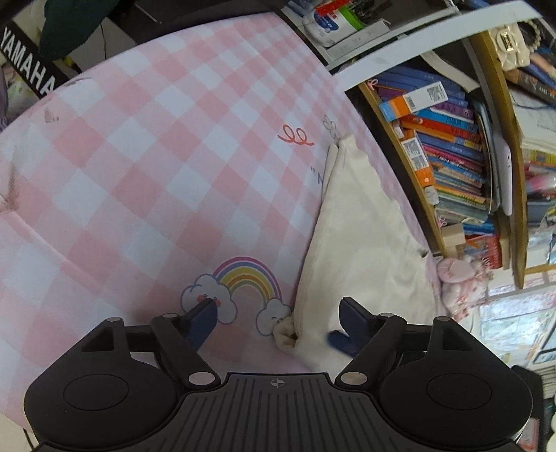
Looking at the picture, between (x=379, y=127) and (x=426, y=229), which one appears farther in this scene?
(x=426, y=229)

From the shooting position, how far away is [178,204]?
154 mm

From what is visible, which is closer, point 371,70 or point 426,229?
point 371,70

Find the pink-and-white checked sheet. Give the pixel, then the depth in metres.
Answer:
(146, 167), 0.141 metres

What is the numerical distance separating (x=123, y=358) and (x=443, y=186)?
2.470 ft

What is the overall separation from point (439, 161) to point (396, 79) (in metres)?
0.24

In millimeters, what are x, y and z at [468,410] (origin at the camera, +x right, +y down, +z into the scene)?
(44, 40, 39)

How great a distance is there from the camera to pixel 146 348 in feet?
0.28

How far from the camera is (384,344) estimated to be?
0.250ft

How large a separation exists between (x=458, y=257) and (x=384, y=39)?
2.193ft

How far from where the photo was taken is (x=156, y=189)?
0.474 feet

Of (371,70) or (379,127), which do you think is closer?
(371,70)

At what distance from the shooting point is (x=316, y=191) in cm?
27.2

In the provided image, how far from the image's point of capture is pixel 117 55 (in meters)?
0.13

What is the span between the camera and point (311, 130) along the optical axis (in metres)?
0.30

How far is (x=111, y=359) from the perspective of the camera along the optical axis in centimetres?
6.0

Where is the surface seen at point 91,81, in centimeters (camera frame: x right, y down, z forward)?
(-12.4, -10.5, 11.4)

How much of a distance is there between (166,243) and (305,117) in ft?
0.78
